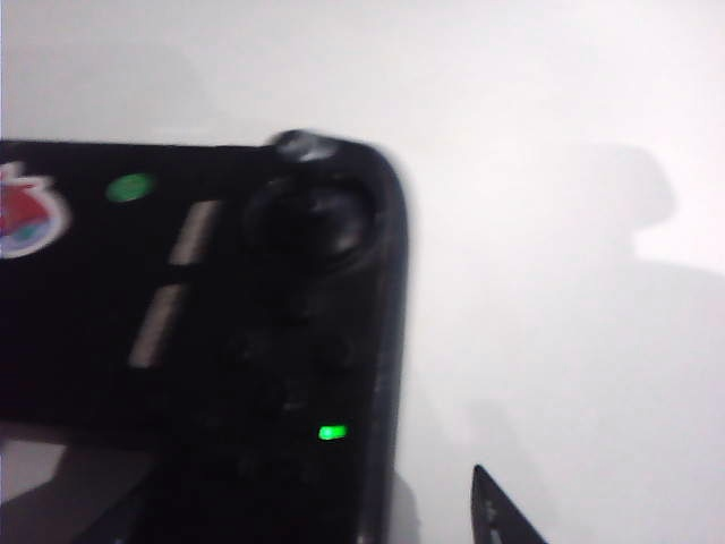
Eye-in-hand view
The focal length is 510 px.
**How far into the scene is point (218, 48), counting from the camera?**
19.8 centimeters

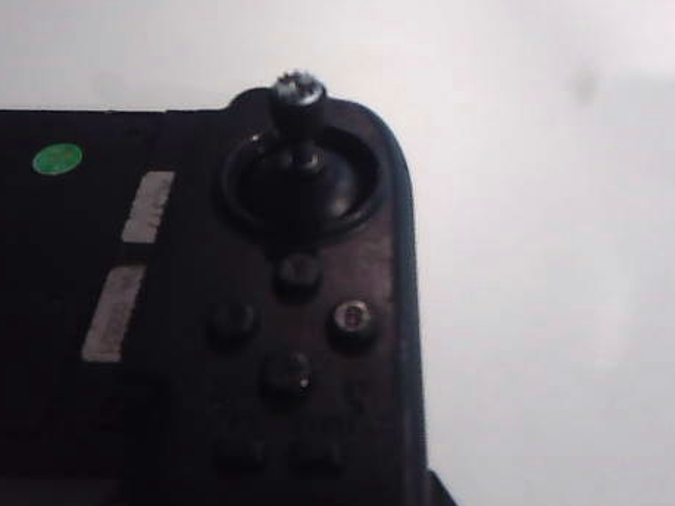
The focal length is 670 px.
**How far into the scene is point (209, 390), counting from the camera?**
8.8 centimeters

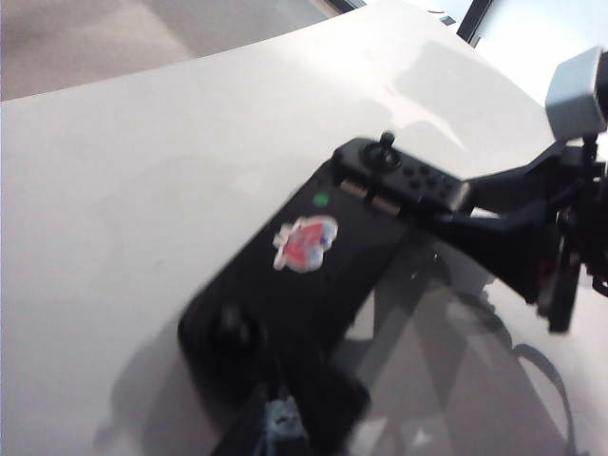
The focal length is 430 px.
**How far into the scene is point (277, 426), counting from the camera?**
8.5 centimeters

